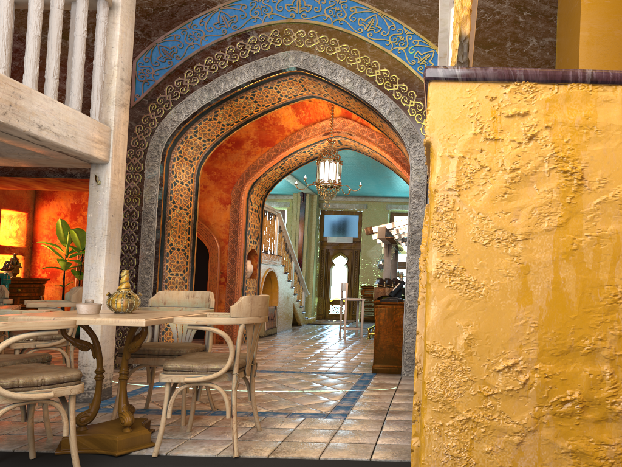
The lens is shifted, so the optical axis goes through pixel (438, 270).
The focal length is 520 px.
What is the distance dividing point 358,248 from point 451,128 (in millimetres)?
17238

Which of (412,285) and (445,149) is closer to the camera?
(445,149)

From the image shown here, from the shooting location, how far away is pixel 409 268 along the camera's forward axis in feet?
24.1

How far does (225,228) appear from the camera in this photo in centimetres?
1069

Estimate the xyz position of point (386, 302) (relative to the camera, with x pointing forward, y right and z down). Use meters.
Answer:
(7.46, -0.71, 0.46)

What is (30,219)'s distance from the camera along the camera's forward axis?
34.9ft

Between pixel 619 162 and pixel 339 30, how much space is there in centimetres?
701

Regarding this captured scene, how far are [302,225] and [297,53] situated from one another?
10.9 m

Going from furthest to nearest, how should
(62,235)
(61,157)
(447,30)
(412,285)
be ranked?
(62,235), (412,285), (61,157), (447,30)

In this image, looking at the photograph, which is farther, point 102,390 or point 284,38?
point 284,38

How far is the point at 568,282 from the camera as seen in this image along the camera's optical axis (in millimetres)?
1649

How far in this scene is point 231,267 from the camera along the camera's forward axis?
1065 centimetres

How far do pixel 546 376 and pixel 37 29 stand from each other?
5.25 meters

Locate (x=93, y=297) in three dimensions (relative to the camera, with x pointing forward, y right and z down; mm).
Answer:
(5326, -3515, 278)

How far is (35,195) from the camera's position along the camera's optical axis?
10724mm

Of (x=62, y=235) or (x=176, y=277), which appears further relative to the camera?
(x=62, y=235)

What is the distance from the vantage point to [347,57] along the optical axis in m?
7.55

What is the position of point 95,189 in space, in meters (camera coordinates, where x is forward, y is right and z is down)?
(5.36, -3.55, -0.84)

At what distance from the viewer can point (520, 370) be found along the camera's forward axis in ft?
5.36

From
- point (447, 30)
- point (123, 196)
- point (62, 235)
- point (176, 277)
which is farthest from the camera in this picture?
point (62, 235)

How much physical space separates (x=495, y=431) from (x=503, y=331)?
316 mm

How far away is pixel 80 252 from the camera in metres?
10.7

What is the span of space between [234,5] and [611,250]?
311 inches
